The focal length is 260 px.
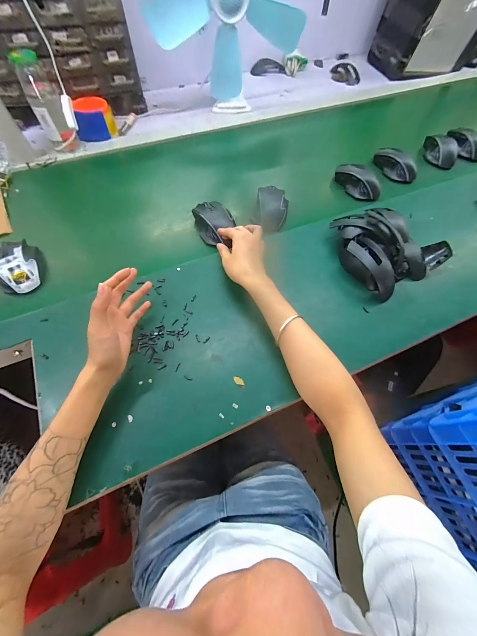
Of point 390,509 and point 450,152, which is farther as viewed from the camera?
point 450,152

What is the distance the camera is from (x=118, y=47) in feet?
1.89

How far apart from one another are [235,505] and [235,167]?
2.801ft

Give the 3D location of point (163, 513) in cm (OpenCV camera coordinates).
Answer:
(-13.3, 34.5, 45.4)

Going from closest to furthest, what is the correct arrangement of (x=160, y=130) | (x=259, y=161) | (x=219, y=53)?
(x=219, y=53), (x=160, y=130), (x=259, y=161)

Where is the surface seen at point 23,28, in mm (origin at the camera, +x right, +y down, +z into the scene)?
(-426, -573, 510)

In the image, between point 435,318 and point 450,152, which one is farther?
point 450,152

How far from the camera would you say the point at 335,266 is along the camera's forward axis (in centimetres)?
49.7

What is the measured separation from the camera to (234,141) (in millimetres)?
736

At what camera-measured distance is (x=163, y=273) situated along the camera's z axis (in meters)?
0.47

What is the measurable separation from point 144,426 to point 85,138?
0.68 meters

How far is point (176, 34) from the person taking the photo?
22.27 inches

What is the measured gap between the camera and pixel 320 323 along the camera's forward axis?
1.549ft

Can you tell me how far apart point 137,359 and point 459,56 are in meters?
1.46

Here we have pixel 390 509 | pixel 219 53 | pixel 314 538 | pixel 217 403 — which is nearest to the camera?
pixel 390 509

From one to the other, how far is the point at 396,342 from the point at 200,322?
325 mm

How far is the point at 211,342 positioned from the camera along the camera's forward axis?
416 millimetres

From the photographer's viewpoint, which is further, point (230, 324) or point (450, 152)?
point (450, 152)

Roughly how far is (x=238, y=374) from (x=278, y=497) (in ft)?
0.79

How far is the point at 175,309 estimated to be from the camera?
1.432ft

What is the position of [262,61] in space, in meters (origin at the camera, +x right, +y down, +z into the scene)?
(0.078, -0.840, 0.842)

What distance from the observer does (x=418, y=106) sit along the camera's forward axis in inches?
37.57

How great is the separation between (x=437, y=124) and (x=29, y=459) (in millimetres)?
1653
